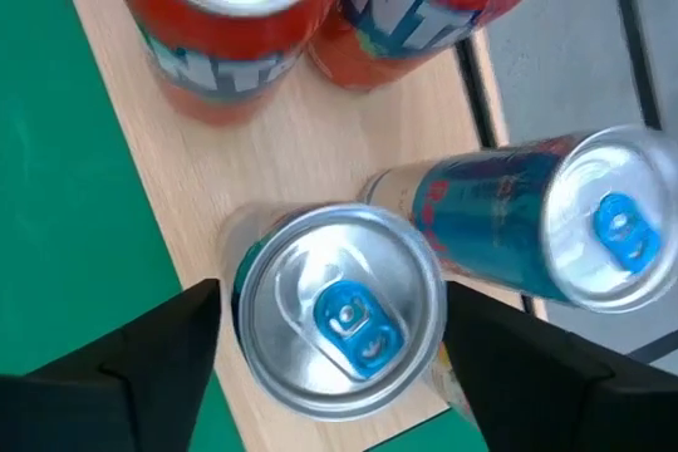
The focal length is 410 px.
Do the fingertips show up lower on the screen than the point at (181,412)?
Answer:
no
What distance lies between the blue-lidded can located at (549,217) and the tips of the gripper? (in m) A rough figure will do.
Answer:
0.06 m
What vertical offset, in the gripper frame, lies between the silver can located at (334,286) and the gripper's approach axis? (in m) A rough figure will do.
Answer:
up by 0.01 m
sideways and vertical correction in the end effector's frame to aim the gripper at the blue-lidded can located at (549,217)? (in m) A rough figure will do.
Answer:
right by 0.06 m, up by 0.02 m
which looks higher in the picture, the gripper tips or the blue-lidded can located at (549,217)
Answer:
the blue-lidded can located at (549,217)
